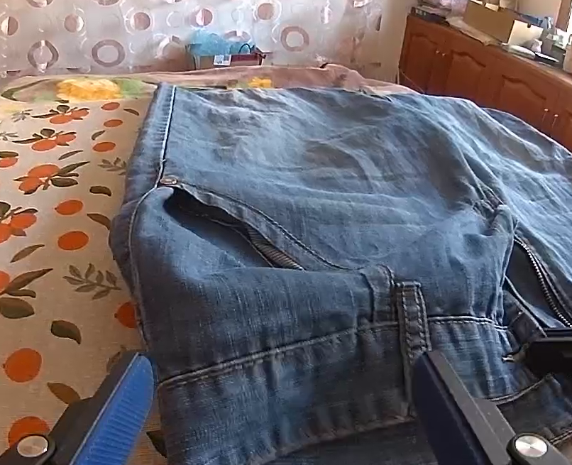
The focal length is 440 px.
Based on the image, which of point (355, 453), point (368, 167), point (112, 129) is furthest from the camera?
point (112, 129)

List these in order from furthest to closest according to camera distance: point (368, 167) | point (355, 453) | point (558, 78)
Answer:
point (558, 78) > point (368, 167) > point (355, 453)

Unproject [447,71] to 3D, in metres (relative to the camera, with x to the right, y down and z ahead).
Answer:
(0.775, -0.778, 1.912)

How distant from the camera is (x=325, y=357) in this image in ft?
0.534

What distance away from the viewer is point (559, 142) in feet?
4.482

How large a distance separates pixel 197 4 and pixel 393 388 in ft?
6.778

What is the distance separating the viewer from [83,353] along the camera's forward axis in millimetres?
187

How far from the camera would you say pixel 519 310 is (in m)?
0.223

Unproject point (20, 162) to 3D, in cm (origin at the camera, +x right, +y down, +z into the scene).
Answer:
(-22.8, -6.3, 32.5)

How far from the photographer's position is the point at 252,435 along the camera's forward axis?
0.144m

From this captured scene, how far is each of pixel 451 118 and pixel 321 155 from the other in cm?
23.4

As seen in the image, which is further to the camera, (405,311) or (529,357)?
(529,357)

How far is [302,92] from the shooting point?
460mm

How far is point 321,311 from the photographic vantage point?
167 mm

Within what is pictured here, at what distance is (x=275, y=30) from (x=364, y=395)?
2119mm

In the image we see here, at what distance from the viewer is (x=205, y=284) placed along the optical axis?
15.9 cm

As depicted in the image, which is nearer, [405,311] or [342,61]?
[405,311]

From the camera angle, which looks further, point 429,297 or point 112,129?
point 112,129

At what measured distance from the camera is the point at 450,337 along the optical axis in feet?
0.605

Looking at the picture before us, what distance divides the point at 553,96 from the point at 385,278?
5.273ft

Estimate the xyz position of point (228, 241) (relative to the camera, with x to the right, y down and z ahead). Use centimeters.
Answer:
(-3.0, 0.4, 22.9)

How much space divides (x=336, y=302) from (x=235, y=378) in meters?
0.050

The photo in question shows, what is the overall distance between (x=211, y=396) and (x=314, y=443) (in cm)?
4.4
